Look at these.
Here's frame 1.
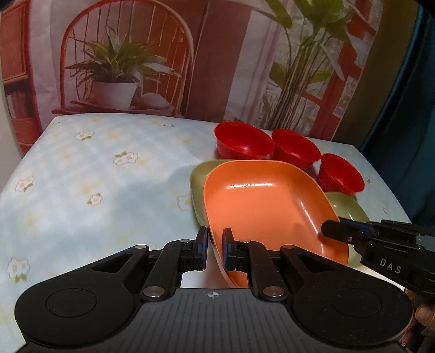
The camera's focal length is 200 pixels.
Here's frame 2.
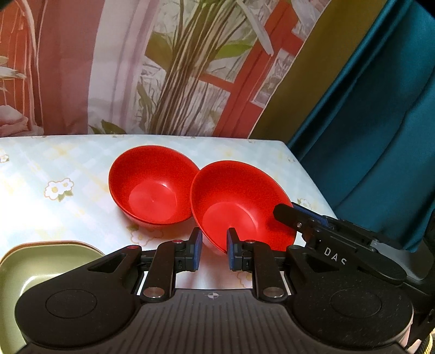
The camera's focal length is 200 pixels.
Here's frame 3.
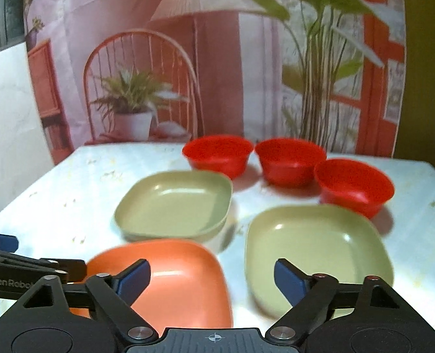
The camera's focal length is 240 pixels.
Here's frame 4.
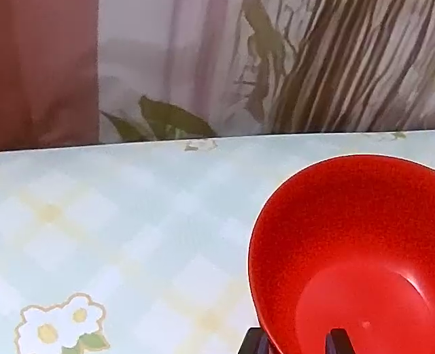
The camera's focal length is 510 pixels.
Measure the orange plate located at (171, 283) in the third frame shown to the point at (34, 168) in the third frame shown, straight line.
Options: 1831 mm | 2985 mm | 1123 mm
1123 mm
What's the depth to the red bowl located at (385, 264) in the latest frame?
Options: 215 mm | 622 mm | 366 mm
215 mm
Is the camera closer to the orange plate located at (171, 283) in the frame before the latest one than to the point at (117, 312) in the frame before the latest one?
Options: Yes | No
No
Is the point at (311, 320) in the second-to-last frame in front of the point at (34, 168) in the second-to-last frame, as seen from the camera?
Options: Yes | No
Yes
